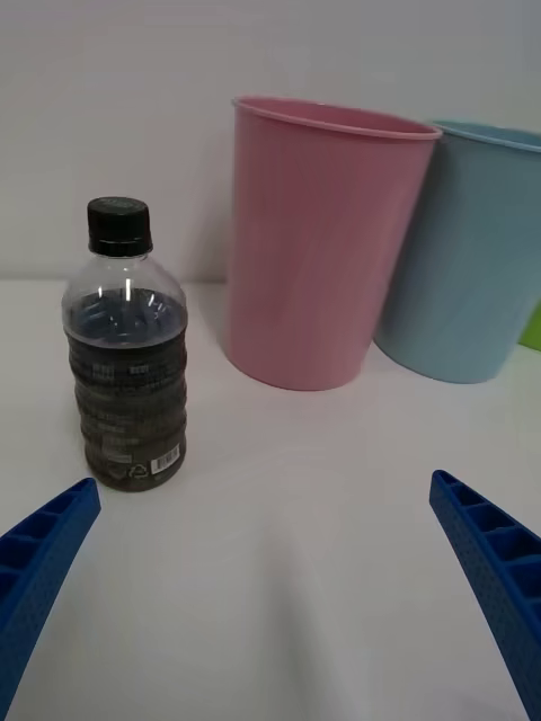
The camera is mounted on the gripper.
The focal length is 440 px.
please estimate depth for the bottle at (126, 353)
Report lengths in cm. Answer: 23.4
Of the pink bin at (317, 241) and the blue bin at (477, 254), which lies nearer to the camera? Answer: pink bin
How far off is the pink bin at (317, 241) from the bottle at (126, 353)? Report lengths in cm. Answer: 17.6
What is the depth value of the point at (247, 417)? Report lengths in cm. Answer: 37.9
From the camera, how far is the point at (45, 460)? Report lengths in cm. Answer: 30.9
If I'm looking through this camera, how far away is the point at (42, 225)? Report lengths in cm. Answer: 50.6
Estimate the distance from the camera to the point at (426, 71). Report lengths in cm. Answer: 46.8
